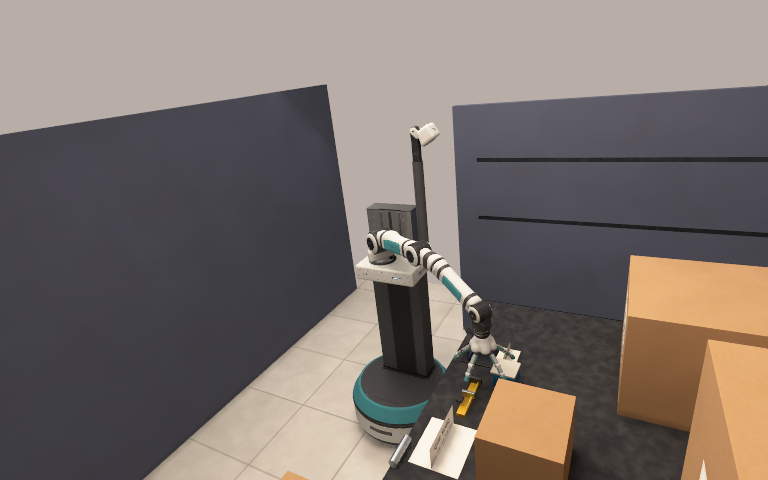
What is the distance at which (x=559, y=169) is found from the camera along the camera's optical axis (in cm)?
266.2

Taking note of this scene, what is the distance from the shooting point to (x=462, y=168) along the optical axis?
2.95 meters

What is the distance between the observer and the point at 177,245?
2514mm

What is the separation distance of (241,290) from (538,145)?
7.020 feet

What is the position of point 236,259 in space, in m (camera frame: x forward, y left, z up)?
(2.911, 0.980, -0.130)

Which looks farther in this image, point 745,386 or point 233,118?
point 233,118

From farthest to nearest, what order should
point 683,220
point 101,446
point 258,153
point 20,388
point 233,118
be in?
point 258,153, point 233,118, point 683,220, point 101,446, point 20,388

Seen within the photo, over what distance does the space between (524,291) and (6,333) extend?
2.85 m

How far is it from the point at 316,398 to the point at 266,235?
1.18 m

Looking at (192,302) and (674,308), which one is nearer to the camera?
(674,308)

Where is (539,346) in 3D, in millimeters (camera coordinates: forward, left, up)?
(2013, -715, -490)

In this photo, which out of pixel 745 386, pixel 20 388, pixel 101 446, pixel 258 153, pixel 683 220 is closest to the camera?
pixel 745 386

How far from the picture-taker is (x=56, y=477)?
2.06 m

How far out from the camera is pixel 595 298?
2857mm

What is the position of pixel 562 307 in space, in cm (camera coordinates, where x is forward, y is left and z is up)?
(298.8, -121.8, -46.1)

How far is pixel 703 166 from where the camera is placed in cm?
231.5

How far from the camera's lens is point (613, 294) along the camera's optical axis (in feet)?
9.16

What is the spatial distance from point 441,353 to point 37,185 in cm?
255.6

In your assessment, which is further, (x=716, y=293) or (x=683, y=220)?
(x=683, y=220)

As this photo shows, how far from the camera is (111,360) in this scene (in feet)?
7.34

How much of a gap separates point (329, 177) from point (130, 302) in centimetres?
189.2

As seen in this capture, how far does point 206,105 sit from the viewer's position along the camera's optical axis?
260.5 cm

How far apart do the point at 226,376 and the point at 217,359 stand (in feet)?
0.52
